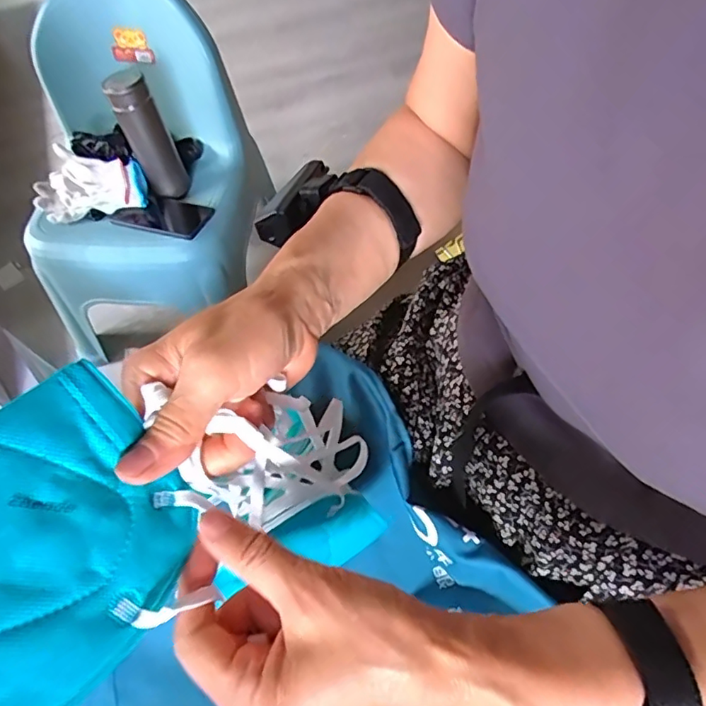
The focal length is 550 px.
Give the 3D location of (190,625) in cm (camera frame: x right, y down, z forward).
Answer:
(-7.0, 11.7, 23.7)

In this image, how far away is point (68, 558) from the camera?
221mm

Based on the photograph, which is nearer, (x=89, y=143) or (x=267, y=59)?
(x=89, y=143)

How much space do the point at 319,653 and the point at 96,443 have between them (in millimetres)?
128

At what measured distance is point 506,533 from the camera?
1.239 ft

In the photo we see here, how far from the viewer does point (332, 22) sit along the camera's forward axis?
1.698m

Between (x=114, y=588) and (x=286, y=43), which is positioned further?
(x=286, y=43)

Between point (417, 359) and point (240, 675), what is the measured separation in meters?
0.279

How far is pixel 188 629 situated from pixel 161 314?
3.165ft

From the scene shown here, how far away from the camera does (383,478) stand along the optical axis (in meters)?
0.428

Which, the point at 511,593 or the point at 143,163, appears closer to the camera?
the point at 511,593

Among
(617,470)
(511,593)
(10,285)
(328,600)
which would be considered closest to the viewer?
(328,600)

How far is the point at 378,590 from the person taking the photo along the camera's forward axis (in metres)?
0.234

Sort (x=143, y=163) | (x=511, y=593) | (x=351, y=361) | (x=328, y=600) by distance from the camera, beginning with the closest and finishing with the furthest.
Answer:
(x=328, y=600) → (x=511, y=593) → (x=351, y=361) → (x=143, y=163)

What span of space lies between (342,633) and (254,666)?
0.039 m

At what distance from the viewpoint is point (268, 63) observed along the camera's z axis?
1.558m

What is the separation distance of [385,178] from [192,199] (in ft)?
2.045

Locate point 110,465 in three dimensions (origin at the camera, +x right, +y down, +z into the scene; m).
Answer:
(-0.106, 0.049, 0.241)

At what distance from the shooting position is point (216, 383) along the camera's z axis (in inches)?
9.86

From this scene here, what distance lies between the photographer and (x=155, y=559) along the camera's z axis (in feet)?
0.795

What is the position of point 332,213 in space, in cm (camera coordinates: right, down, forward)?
(-1.2, -8.4, 33.3)

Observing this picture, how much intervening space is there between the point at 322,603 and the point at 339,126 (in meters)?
1.351

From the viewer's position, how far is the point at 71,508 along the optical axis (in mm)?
227
